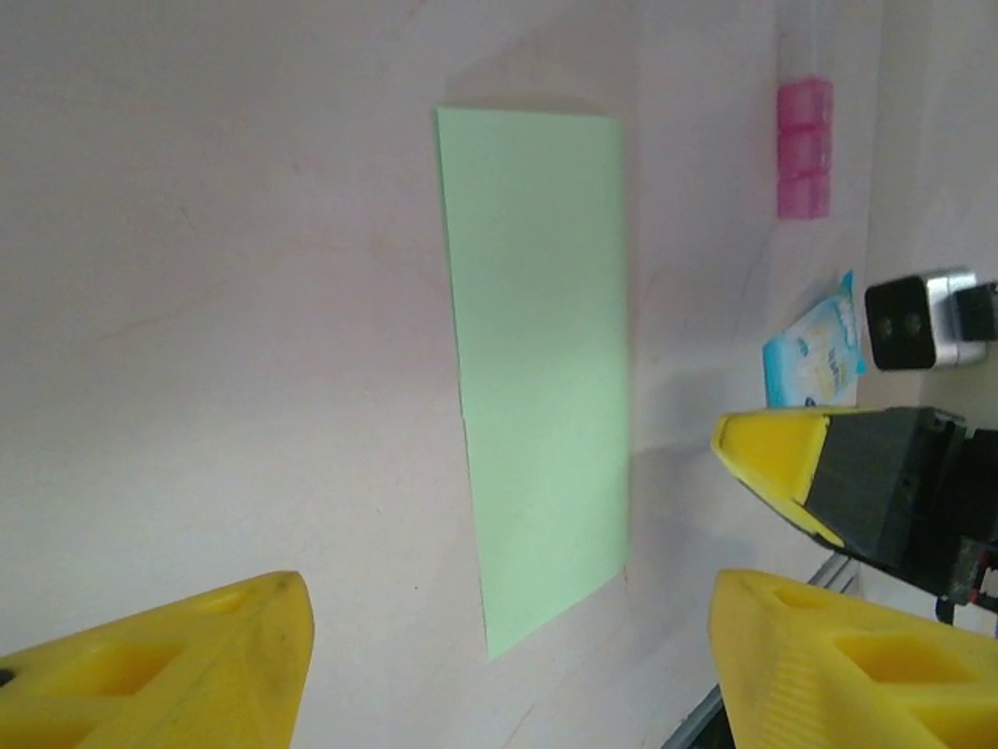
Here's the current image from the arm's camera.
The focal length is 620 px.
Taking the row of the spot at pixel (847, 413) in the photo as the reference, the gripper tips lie below it.
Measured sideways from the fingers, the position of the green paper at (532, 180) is 0.9 centimetres right.
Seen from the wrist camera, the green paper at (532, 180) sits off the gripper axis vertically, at 3.8 centimetres up.
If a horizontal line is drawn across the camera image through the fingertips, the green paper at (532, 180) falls above it.
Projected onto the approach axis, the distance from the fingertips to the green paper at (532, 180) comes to 16.5 centimetres.
